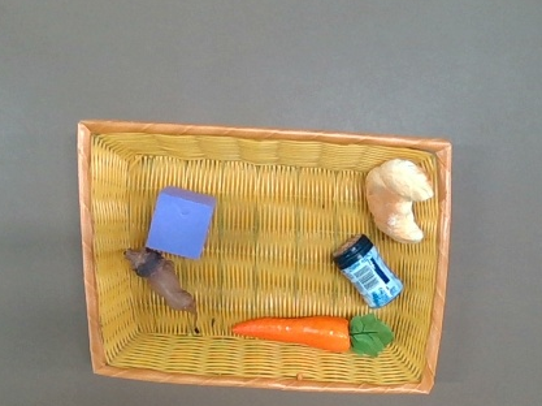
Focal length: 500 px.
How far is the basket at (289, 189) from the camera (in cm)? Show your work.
Actual span ~ 39.2 cm
Edge pixels: (84, 249), (446, 267)
Span in pixels = sqrt((446 - 84)**2 + (267 - 249)**2) = 362 px
Distance from the camera = focal length * actual span / span in pixels = 500 * 39.2 / 362 = 54.1 cm
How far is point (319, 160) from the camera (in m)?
0.56
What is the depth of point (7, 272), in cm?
61.3
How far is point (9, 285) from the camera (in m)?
0.61
